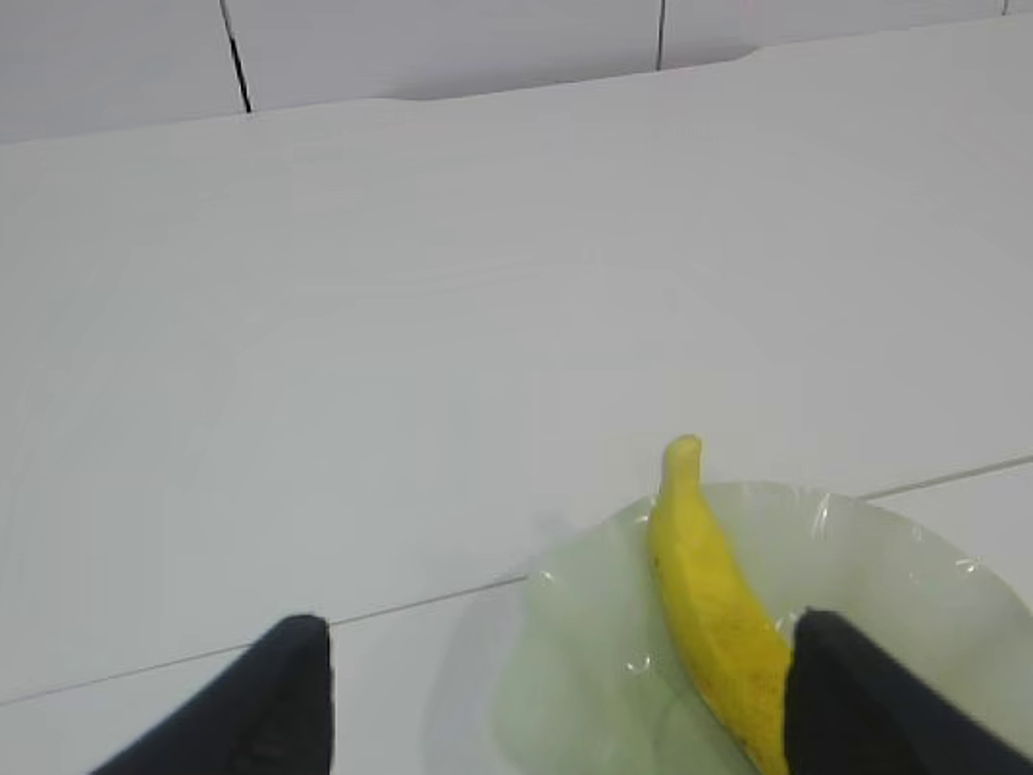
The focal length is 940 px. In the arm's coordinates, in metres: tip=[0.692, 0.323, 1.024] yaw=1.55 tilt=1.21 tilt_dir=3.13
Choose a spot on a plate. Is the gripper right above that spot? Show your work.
Plate: at (964, 639)
Where the gripper would land: below the picture
Offset right in the picture ≈ 0.169 m
Offset up in the picture ≈ 0.169 m
Picture right, in the arm's axes = (cos(yaw), sin(yaw)) = (cos(1.55), sin(1.55)) = (0.021, 1.000)
Picture up, in the arm's axes = (-sin(yaw), cos(yaw)) = (-1.000, 0.021)
Move = offset right × picture right + offset up × picture up = 0.169 × (0.021, 1.000) + 0.169 × (-1.000, 0.021) = (-0.165, 0.173) m
Goal = tip + move = (0.692, 0.323) + (-0.165, 0.173) = (0.527, 0.496) m
Length of the move = √((-0.165)² + 0.173²) = 0.239 m
Lined up (within 0.02 m)? 0.239 ≥ 0.02, so no
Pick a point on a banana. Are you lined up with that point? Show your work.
Banana: at (723, 625)
Where the gripper would land: below the picture
Offset right in the picture ≈ 0.070 m
Offset up in the picture ≈ 0.173 m
Picture right, in the arm's axes = (cos(yaw), sin(yaw)) = (cos(1.55), sin(1.55)) = (0.021, 1.000)
Picture up, in the arm's axes = (-sin(yaw), cos(yaw)) = (-1.000, 0.021)
Move = offset right × picture right + offset up × picture up = 0.070 × (0.021, 1.000) + 0.173 × (-1.000, 0.021) = (-0.172, 0.074) m
Goal = tip + move = (0.692, 0.323) + (-0.172, 0.074) = (0.520, 0.397) m
Length of the move = √((-0.172)² + 0.074²) = 0.187 m
Lined up (within 0.02 m)? 0.187 ≥ 0.02, so no
